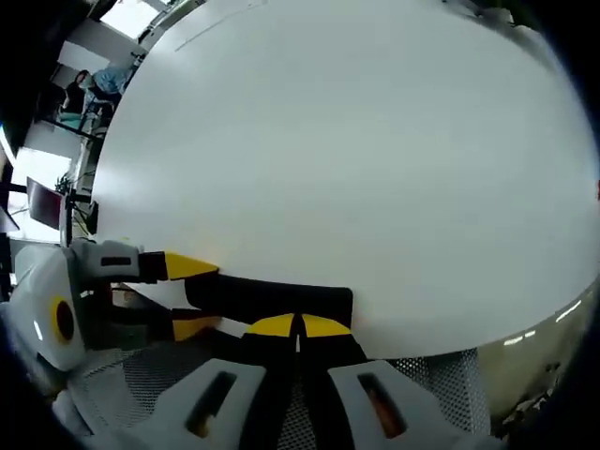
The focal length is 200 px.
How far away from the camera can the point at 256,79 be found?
172 mm

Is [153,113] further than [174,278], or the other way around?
[153,113]

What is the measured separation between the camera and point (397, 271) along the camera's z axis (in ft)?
0.39

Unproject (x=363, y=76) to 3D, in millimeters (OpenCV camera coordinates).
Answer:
(57, -134, 134)

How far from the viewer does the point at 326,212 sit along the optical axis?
13.8 centimetres

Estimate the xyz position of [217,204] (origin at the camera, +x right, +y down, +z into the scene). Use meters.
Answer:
(-0.076, -0.020, 0.172)

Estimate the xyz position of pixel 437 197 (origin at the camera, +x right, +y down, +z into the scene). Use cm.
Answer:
(9.5, -2.0, 11.2)

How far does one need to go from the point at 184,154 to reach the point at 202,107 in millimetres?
66

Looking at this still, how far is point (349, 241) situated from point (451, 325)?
0.10 metres

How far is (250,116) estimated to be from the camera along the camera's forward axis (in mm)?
168

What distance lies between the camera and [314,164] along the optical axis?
0.14 meters

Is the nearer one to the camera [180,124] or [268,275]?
[268,275]

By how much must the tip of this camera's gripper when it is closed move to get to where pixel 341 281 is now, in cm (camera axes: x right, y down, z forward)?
(1.8, -1.7, 0.2)

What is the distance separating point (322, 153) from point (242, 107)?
0.351ft

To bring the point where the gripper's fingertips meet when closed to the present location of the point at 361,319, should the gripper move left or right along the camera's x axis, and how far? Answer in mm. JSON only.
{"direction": "right", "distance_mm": 32}

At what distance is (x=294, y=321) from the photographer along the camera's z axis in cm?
9.6

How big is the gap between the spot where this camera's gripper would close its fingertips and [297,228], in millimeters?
58

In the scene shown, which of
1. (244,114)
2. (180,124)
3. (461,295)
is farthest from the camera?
(180,124)

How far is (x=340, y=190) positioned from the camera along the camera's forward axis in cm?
13.5

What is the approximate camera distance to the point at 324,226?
0.451 feet

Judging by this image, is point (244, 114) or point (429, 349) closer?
point (429, 349)

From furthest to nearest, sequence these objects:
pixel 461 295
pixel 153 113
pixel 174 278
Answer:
pixel 153 113, pixel 174 278, pixel 461 295

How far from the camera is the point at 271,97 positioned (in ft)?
0.53

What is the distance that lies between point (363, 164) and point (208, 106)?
196 mm

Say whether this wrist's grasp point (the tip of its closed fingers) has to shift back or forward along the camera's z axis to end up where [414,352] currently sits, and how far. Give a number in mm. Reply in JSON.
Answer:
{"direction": "back", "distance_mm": 22}

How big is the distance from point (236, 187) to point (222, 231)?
4.0 cm

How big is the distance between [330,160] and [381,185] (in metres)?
0.04
